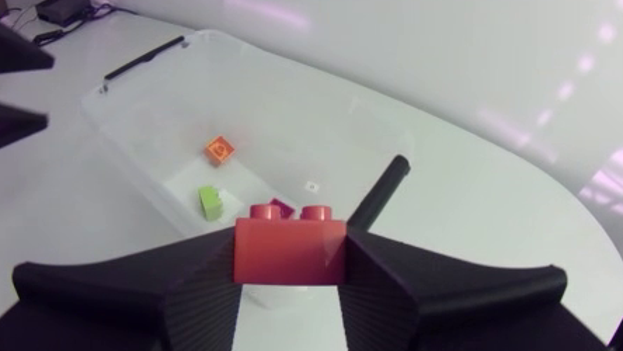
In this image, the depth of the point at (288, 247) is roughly 0.09 m.
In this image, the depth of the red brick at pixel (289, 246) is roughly 0.09 m.
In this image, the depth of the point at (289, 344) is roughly 0.31 m.
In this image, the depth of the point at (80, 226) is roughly 0.35 m.
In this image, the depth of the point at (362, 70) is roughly 0.59 m.
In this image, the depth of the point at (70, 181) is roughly 0.38 m.
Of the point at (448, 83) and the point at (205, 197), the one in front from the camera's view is the point at (205, 197).
